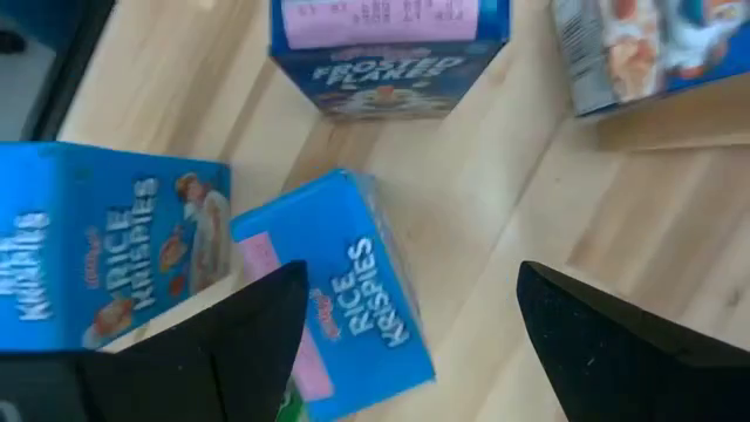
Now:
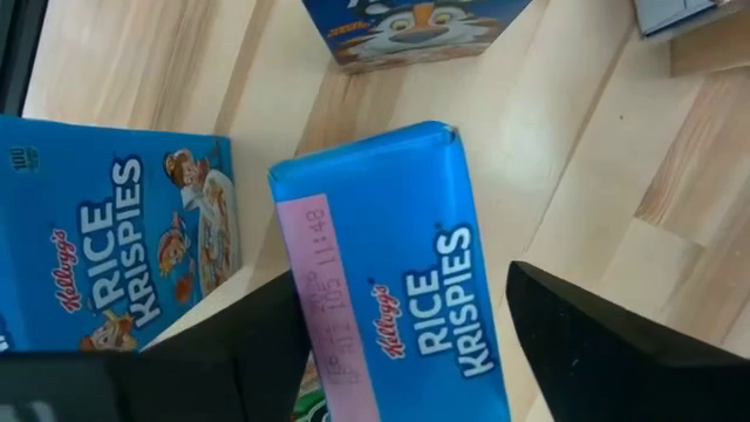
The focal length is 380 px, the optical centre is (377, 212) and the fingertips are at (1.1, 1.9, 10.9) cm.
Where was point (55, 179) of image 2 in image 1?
[93, 189]
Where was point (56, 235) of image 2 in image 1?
[89, 229]
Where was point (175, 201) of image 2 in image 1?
[179, 213]
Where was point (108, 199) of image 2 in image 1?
[128, 207]
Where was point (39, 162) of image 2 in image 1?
[84, 175]
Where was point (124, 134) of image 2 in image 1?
[146, 158]
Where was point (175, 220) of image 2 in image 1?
[176, 229]
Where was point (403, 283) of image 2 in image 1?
[330, 284]
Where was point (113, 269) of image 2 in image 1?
[124, 261]
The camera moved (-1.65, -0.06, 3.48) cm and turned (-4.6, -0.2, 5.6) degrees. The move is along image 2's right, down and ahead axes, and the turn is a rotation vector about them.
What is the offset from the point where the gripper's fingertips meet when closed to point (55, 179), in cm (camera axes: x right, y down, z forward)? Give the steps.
In image 1: (93, 189)
Lens distortion: small
With the camera's turn undone = (93, 189) rotated by (4.6, 0.2, -5.6) degrees = (91, 186)
Disparity in x = 91 - 55 = 36 px
Pixels from centre = 91 - 377 = -286 px
Depth = (focal length * move right - pixels from centre * move ahead) / disparity = (380 * (-1.65) - (-286) * 3.48) / 36 = (-627 - (-995.28)) / 36 = 368.28 / 36 = 10.2 cm
Right of the camera = (x - centre x) * depth / focal length = (55 - 377) * 10.2 / 380 = -8.6 cm
Down from the camera = (y - centre y) * depth / focal length = (179 - 212) * 10.2 / 380 = -0.9 cm
From the fingertips = (right, down, depth) - fingertips = (-8.6, -0.9, 10.2) - (1.1, 1.9, 10.9) = (-9.7, -2.8, -0.7) cm
Between the fingers? no
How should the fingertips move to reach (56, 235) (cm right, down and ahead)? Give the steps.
In image 1: (89, 229)
Lens distortion: small
With the camera's turn undone = (89, 229) rotated by (4.6, 0.2, -5.6) degrees = (94, 226)
Disparity in x = 94 - 56 = 38 px
Pixels from centre = 94 - 377 = -283 px
Depth = (focal length * move right - pixels from centre * move ahead) / disparity = (380 * (-1.65) - (-283) * 3.48) / 38 = (-627 - (-984.84)) / 38 = 357.84 / 38 = 9.4 cm
Right of the camera = (x - centre x) * depth / focal length = (56 - 377) * 9.4 / 380 = -7.9 cm
Down from the camera = (y - centre y) * depth / focal length = (235 - 212) * 9.4 / 380 = 0.6 cm
From the fingertips = (right, down, depth) - fingertips = (-7.9, 0.6, 9.4) - (1.1, 1.9, 10.9) = (-9.0, -1.3, -1.5) cm
Between the fingers? no
